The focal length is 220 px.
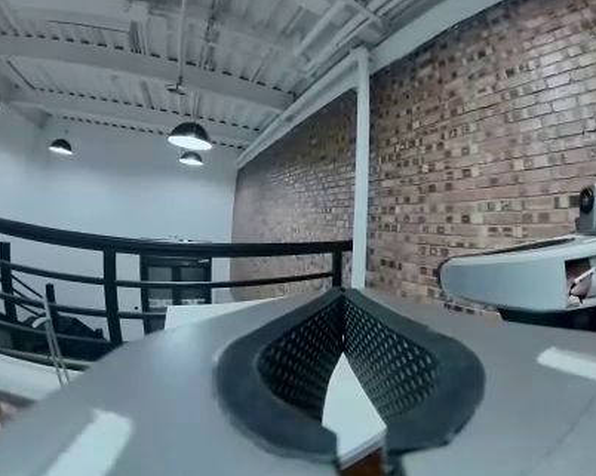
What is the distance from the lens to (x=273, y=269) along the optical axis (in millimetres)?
3494

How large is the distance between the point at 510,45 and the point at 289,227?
2809 millimetres

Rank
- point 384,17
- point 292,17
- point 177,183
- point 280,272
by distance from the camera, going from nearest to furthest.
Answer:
1. point 384,17
2. point 292,17
3. point 280,272
4. point 177,183

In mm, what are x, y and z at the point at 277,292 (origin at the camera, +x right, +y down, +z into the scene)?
(-288, 779, 3279)

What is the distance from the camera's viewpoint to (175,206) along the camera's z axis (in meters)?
5.816

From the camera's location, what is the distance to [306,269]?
8.368 ft

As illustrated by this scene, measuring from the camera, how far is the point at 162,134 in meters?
5.292

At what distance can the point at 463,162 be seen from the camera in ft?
3.070

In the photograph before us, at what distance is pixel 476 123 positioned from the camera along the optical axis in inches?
32.53

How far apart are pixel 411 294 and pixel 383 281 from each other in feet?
0.803

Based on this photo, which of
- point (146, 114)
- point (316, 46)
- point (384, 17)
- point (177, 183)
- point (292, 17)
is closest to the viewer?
point (384, 17)

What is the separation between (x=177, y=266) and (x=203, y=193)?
2285 millimetres

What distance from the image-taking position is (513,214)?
73.9 centimetres

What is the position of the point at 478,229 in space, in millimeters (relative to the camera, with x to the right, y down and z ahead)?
(887, 1, 909)

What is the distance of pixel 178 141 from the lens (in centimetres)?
241.8

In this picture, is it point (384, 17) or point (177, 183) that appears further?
point (177, 183)

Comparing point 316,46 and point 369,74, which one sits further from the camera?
point 316,46

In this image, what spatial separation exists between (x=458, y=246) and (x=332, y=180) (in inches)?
52.32

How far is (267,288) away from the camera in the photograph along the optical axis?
3.696 m

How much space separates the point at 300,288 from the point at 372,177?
62.26 inches

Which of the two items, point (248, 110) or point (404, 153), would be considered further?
point (248, 110)

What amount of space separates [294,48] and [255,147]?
2.856 metres

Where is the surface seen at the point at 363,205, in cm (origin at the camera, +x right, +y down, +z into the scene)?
(44.4, -21.2, 146.3)
